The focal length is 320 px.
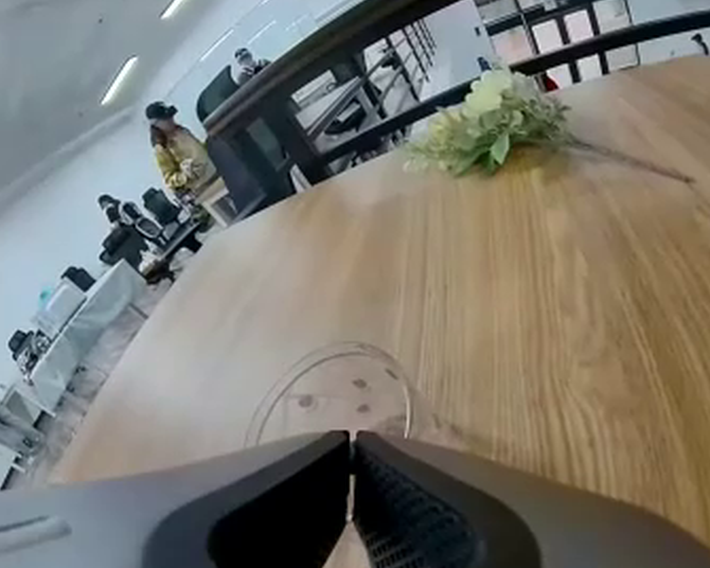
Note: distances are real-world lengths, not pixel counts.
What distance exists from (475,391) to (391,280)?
0.15 m

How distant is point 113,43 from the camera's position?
3.81m

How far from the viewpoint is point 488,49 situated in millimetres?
5691

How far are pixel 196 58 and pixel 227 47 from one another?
680mm

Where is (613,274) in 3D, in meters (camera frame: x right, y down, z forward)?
(0.181, -0.007, 0.189)

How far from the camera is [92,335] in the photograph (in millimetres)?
2138

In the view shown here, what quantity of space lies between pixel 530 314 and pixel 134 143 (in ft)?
23.33

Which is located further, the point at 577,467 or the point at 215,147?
the point at 215,147

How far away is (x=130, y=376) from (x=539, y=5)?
28.283ft

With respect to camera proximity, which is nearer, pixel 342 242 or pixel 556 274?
pixel 556 274

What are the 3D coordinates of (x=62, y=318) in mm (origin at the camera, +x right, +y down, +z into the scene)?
(-2317, 278, 2020)

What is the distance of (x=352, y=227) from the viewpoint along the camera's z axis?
1.458 ft

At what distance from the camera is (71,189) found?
450.1 cm

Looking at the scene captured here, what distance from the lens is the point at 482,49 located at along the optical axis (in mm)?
5726

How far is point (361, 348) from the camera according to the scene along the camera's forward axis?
0.28m

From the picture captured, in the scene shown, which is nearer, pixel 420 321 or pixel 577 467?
pixel 577 467

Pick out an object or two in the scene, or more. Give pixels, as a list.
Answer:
- clear cup (342, 388)

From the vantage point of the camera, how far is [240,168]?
1.36 meters
